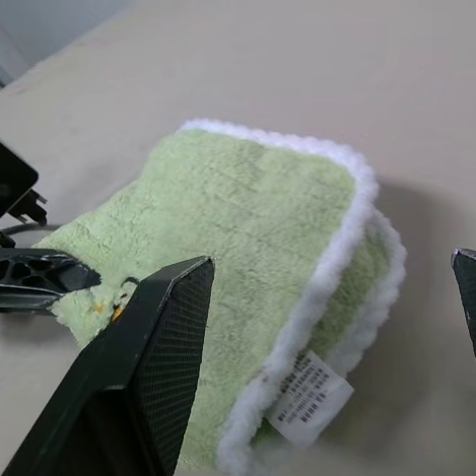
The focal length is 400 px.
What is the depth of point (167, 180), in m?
0.190
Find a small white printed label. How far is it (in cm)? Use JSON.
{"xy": [316, 393], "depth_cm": 11.9}
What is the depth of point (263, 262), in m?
0.137
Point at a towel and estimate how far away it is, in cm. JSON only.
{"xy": [277, 205], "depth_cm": 15.3}
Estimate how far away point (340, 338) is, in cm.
13.4
